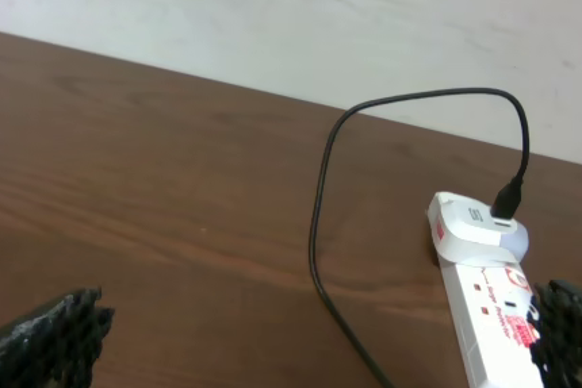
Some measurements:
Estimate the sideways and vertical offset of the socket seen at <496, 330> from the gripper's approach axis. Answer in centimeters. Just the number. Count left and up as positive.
(-13, -15)
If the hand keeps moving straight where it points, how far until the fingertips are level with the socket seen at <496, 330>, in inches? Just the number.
6
